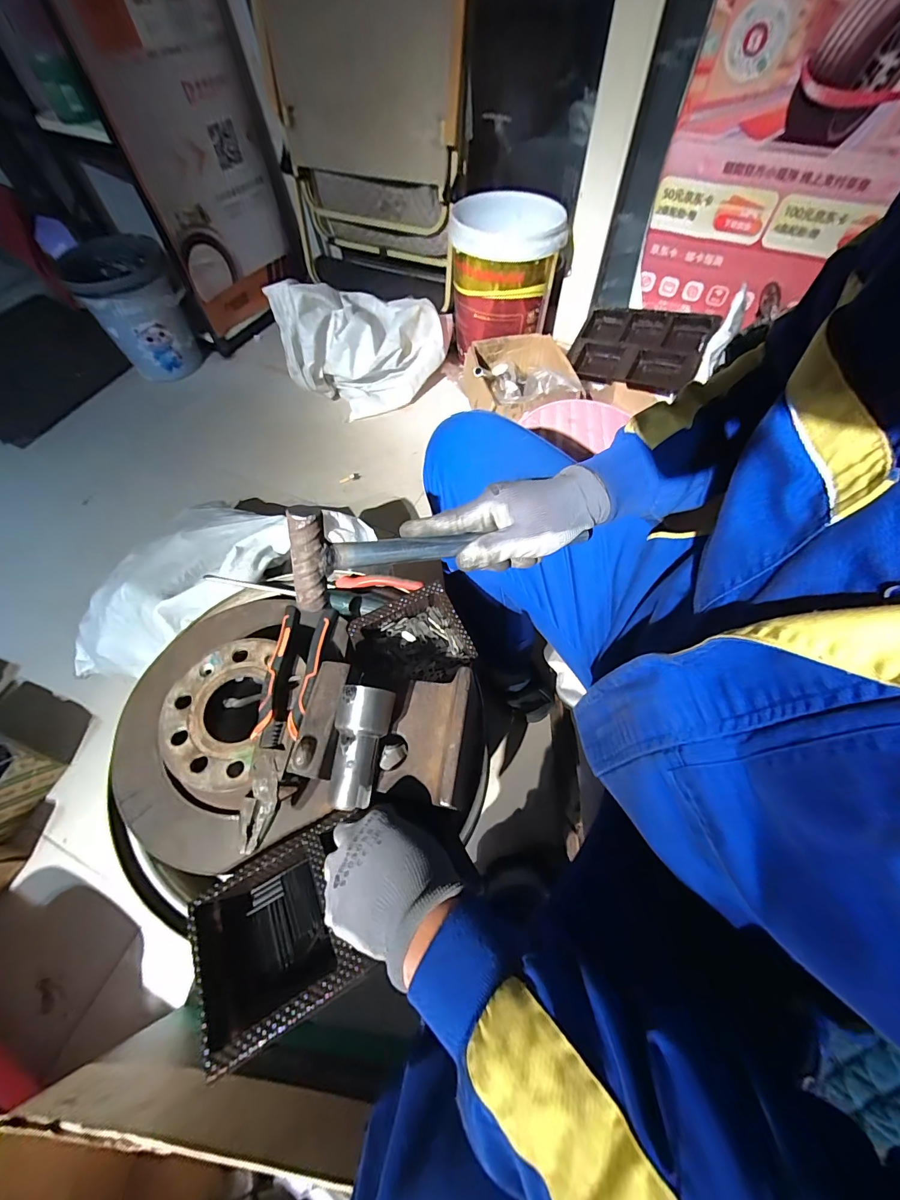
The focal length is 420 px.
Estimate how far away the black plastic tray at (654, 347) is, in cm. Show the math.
Edge pixels: (572, 345), (700, 356)
True size parallel to the image plane ≈ 33.7 cm
Apparent size = √((700 - 572)² + (356 - 345)²) = 128 px
Distance = focal length · true size / apparent size = 420 · 33.7 / 128 = 110.6 cm
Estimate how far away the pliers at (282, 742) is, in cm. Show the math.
Edge pixels: (318, 611), (246, 855)
True size parallel to the image plane ≈ 23.7 cm
Apparent size = √((318 - 246)² + (855 - 611)²) = 254 px
Distance = focal length · true size / apparent size = 420 · 23.7 / 254 = 39.2 cm
